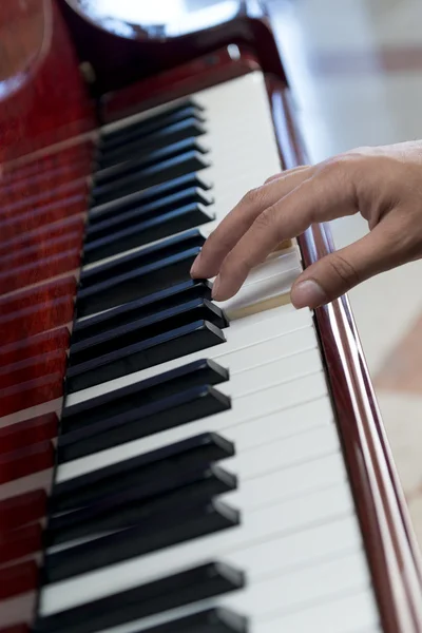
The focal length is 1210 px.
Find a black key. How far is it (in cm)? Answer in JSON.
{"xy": [139, 540], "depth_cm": 53.4}
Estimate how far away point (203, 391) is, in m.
0.584
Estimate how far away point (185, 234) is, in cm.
71.2
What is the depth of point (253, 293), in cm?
64.6
